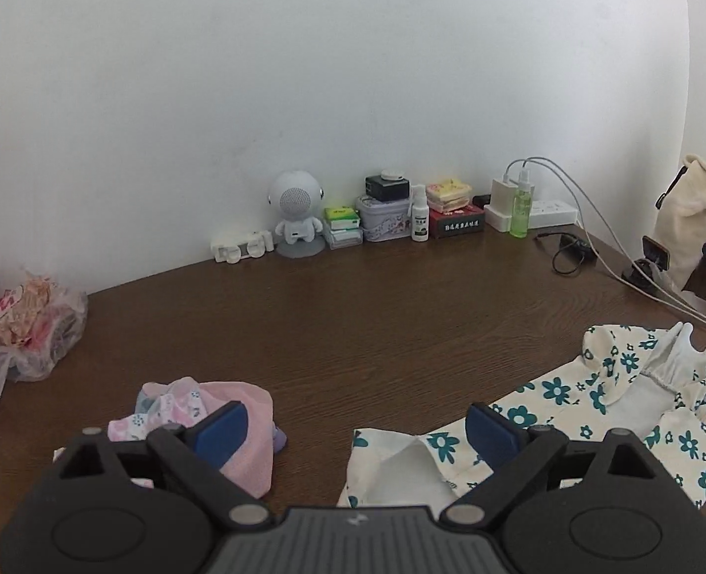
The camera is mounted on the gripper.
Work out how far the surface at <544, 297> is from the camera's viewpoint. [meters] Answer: 0.465 meters
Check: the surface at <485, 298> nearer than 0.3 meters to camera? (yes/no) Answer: No
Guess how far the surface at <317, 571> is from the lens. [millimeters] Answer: 42 millimeters
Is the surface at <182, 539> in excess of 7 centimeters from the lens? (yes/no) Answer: No
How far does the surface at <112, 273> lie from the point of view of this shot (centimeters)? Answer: 55.9 centimeters
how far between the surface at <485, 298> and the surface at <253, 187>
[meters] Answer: 0.399 meters
